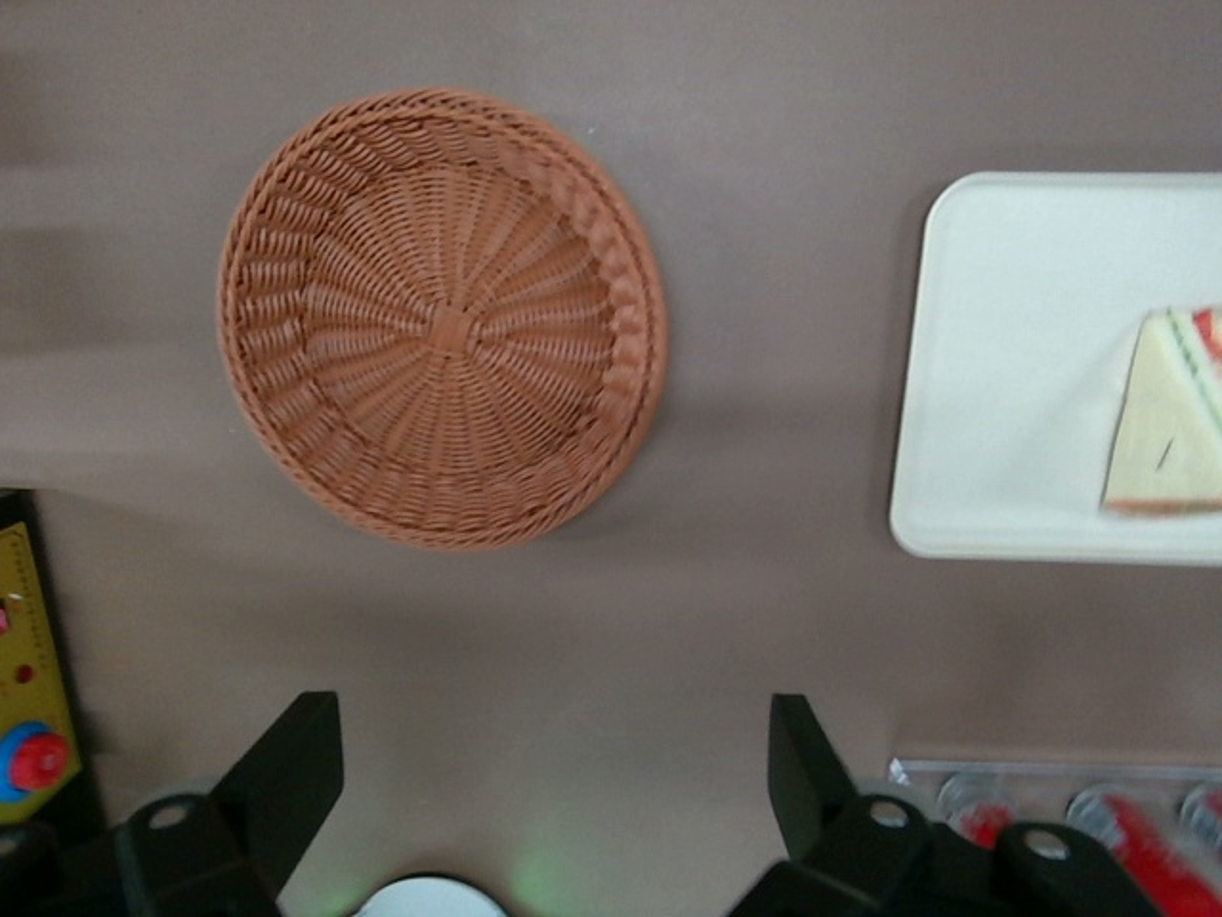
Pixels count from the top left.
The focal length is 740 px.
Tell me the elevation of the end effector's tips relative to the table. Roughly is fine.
39 cm.
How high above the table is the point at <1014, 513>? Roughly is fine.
0 cm.
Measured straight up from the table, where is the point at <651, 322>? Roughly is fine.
6 cm.
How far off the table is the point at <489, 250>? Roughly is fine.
2 cm.
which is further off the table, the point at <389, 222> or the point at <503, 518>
The point at <503, 518>.
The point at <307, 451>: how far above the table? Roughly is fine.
4 cm.
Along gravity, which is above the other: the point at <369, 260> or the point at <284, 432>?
The point at <284, 432>.
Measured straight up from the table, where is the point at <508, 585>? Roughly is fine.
0 cm.
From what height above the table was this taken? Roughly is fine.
53 cm.
